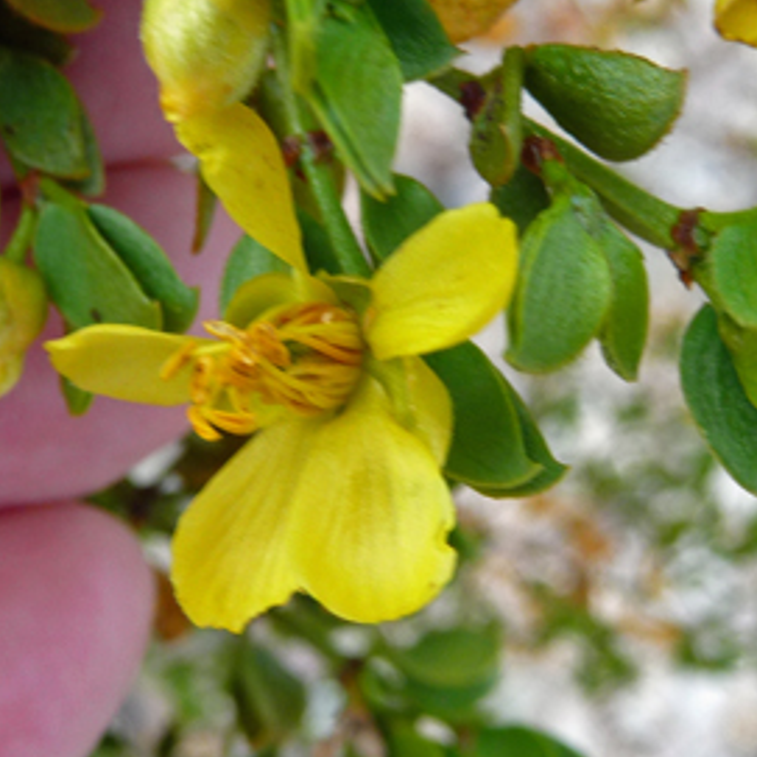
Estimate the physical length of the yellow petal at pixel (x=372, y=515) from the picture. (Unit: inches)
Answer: 0.5 in
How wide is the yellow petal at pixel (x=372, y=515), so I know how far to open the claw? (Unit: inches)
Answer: 0.3 in
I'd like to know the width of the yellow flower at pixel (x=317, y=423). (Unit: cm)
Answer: 2.5 cm
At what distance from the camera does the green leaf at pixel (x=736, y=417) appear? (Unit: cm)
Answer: 9.0 cm
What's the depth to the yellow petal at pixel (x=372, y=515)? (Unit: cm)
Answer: 8.7 cm
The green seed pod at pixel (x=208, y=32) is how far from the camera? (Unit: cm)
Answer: 8.4 cm
